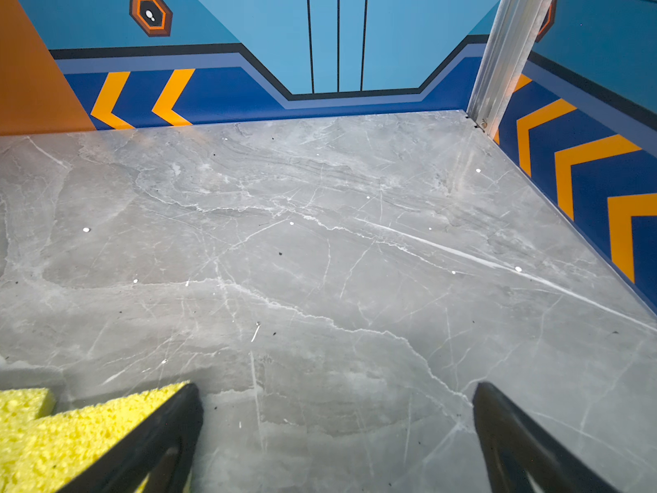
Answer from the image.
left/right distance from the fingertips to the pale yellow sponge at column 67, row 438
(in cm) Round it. left 13
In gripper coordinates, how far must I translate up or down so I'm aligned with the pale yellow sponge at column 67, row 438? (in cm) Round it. down 5
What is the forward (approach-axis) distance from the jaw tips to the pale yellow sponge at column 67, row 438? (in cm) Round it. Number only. 2
